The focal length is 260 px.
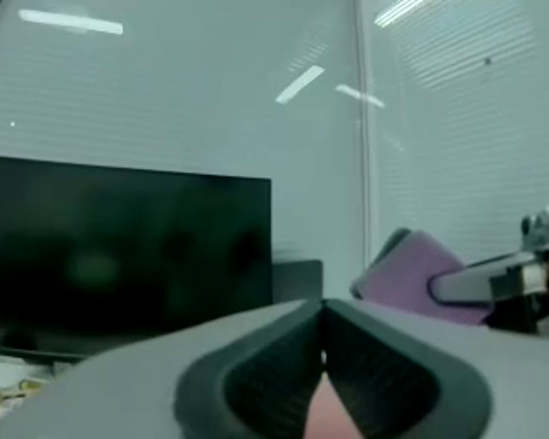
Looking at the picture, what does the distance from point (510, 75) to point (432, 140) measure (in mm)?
309

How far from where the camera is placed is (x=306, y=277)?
0.814 meters

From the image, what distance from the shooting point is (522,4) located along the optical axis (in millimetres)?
372

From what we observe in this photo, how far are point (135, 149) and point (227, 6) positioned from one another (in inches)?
22.56

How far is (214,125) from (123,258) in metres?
0.442

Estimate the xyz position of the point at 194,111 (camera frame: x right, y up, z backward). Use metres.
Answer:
(-0.238, 0.303, -0.701)

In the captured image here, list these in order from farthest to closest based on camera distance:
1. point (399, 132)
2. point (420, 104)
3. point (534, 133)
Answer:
point (399, 132)
point (420, 104)
point (534, 133)

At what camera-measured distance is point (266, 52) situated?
30.69 inches

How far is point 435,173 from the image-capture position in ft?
2.332

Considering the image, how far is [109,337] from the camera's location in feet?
1.559

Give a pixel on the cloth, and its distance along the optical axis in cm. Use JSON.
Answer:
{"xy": [413, 273], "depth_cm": 24.3}

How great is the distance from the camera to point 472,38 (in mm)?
533

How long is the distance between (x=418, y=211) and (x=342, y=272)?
350 mm

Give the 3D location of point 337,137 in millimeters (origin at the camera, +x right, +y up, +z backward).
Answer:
(233, 304, -913)

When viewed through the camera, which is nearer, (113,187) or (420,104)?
(113,187)

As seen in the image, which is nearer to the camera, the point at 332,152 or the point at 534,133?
the point at 534,133

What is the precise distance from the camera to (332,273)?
0.921 meters

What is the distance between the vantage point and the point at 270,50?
2.570 feet
